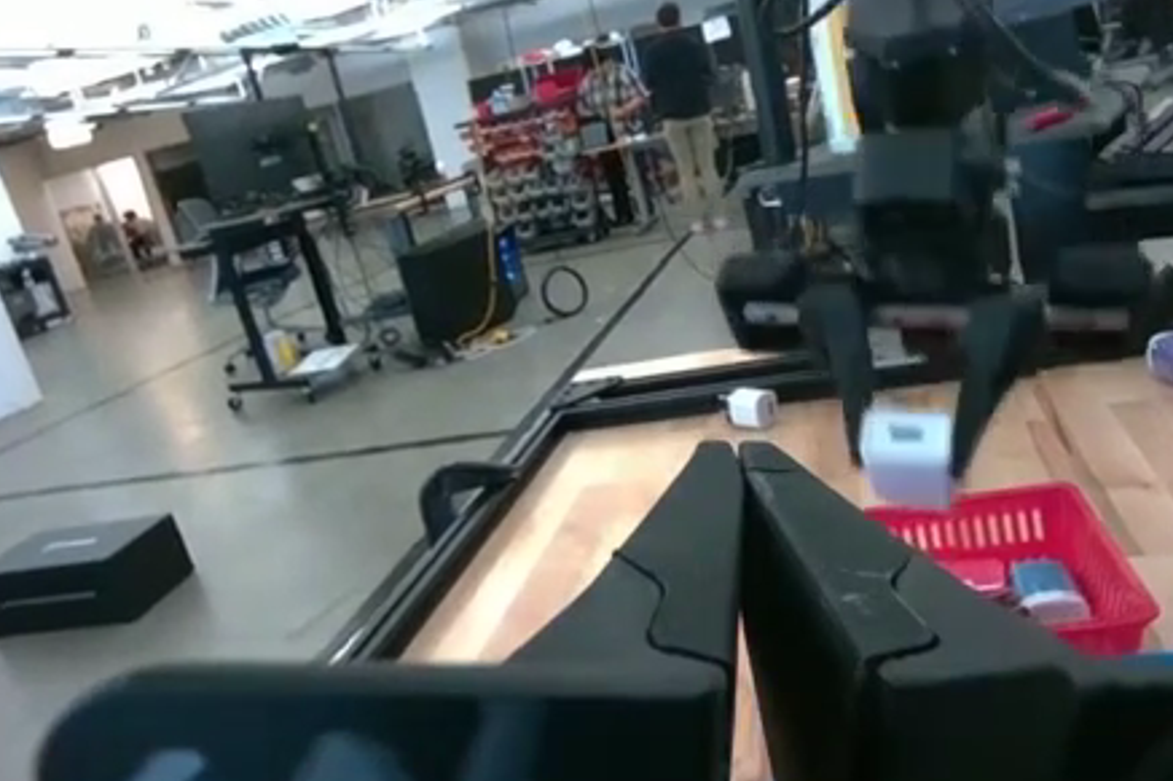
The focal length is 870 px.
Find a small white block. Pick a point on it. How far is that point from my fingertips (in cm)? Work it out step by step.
Where the fingertips would meet: at (738, 476), depth ≈ 11.0 cm
Small white block: at (903, 436), depth ≈ 35.7 cm
Forward = object depth − fingertip depth = 35.7 − 11.0 = 24.7 cm
Right of the fingertips ≈ 9.1 cm
Down from the fingertips ≈ 2.7 cm
Straight-line distance = √(forward² + right² + down²) = √(24.7² + 9.1² + 2.7²) = 26.5 cm
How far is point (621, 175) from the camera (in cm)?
538.2
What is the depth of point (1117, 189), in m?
0.951
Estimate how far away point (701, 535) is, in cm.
7.8
